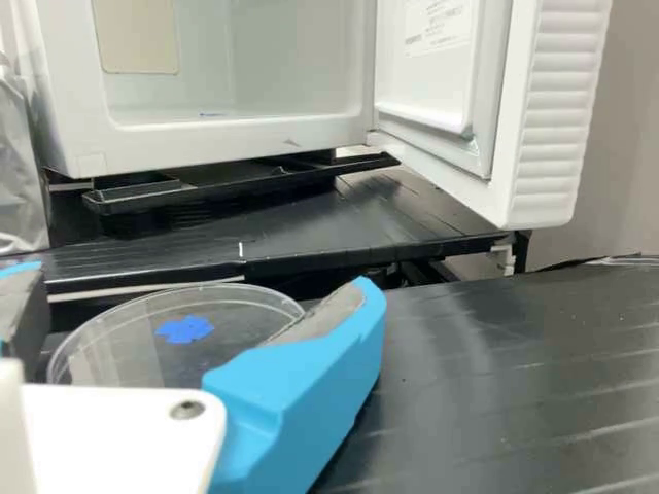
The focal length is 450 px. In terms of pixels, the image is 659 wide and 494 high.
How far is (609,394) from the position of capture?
0.492ft

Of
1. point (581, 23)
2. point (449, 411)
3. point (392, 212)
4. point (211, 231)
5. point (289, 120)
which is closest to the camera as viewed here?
point (449, 411)

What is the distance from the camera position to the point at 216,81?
0.683 meters

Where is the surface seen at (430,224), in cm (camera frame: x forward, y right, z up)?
(34.8, 7.6, 1.7)

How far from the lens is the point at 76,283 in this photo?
0.882 feet

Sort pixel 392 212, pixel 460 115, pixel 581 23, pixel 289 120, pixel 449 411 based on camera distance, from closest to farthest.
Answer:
1. pixel 449 411
2. pixel 581 23
3. pixel 460 115
4. pixel 392 212
5. pixel 289 120

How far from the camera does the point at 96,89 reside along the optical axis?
33.0 centimetres

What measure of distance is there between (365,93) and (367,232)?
23.8 centimetres

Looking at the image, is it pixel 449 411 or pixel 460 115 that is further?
pixel 460 115

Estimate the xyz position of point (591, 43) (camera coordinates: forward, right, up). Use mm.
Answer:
(191, 108, 86)

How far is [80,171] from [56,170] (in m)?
0.027

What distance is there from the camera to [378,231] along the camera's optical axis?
1.115ft

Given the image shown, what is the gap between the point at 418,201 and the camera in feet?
1.359

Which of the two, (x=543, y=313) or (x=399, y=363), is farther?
(x=543, y=313)

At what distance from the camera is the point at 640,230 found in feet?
0.986

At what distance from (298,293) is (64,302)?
14.1 cm

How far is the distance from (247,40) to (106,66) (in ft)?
0.632

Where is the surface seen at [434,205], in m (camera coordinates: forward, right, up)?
(0.402, 0.090, 0.037)

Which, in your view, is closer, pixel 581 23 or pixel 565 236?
pixel 581 23

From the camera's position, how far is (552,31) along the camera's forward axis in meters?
0.187

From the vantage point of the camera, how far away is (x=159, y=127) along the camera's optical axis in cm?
36.8

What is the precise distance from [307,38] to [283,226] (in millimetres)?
322

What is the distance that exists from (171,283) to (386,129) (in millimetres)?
277
